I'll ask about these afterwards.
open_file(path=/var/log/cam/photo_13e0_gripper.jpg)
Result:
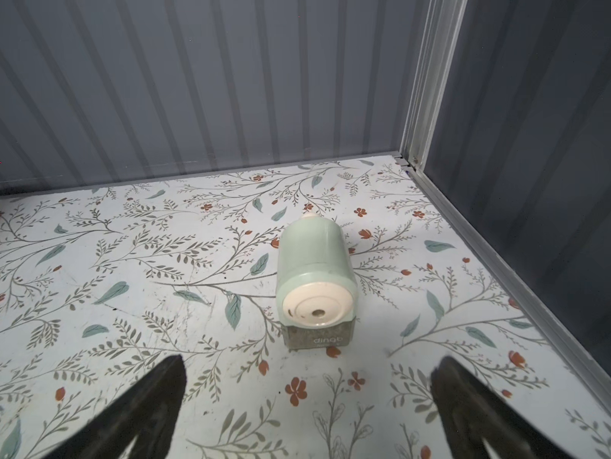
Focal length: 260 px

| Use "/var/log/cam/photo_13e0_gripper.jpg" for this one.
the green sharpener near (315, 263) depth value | 16.4 cm. |
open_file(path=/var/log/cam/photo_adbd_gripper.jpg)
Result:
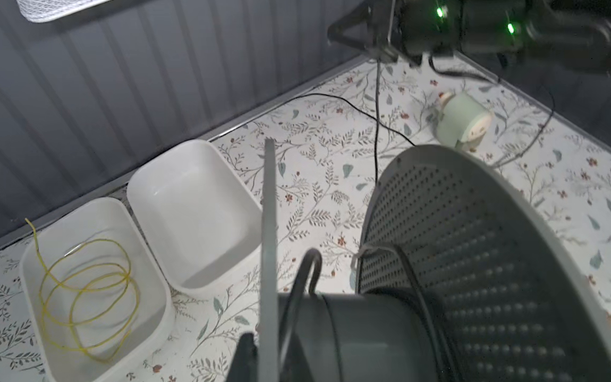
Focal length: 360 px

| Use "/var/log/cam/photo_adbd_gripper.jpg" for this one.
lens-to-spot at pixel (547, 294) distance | 8.9 cm. |
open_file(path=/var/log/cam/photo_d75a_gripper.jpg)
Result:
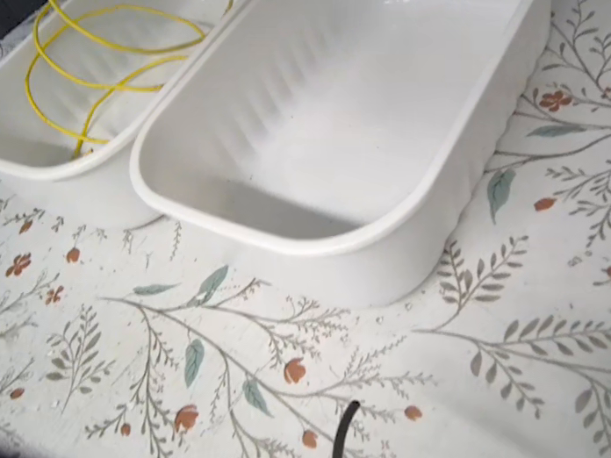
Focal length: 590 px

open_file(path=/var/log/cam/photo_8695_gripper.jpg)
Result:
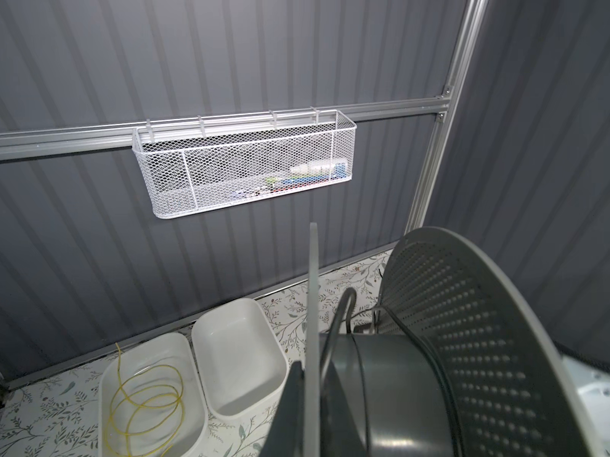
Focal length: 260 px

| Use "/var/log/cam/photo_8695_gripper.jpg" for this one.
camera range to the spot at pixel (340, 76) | 57.0 cm. |
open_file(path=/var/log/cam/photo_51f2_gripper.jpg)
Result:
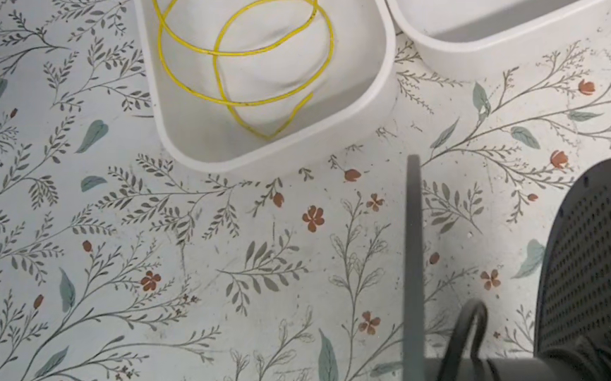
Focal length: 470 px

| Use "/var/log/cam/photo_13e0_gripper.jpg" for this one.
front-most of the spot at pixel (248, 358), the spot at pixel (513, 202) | The spot at pixel (248, 358). |
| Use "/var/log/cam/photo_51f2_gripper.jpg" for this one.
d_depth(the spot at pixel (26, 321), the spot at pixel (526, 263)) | 13.2 cm. |
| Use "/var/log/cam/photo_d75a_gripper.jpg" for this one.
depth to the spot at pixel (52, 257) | 37.9 cm. |
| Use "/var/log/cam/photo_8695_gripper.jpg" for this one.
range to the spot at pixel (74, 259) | 52.6 cm. |
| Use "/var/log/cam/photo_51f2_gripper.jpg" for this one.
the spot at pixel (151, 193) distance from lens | 40.3 cm. |
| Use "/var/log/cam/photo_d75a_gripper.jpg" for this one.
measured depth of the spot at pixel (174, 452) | 27.1 cm. |
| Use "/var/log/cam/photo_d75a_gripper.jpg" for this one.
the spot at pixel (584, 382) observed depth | 22.2 cm. |
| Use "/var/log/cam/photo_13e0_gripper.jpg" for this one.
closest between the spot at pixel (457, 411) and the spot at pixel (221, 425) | The spot at pixel (457, 411). |
